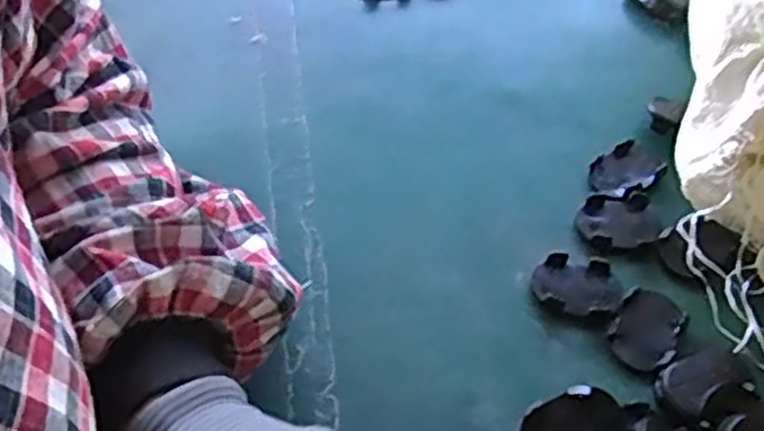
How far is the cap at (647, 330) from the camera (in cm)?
37.9
